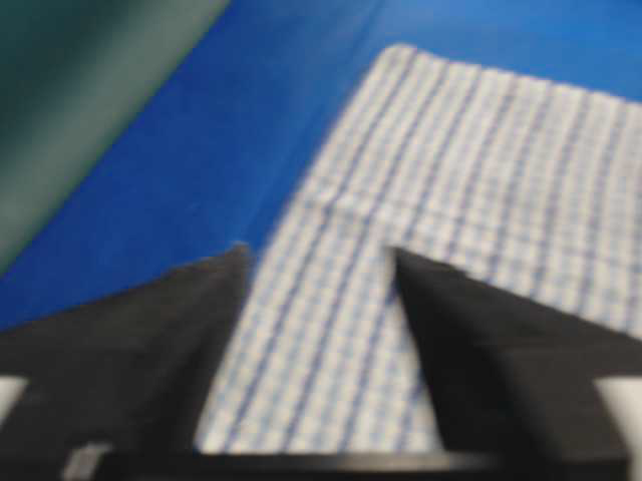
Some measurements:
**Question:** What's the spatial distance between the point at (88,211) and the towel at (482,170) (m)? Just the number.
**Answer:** 0.245

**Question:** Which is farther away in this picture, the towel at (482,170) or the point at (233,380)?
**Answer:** towel at (482,170)

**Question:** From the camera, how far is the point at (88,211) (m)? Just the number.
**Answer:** 0.389

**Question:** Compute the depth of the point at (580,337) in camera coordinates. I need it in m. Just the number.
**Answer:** 0.097

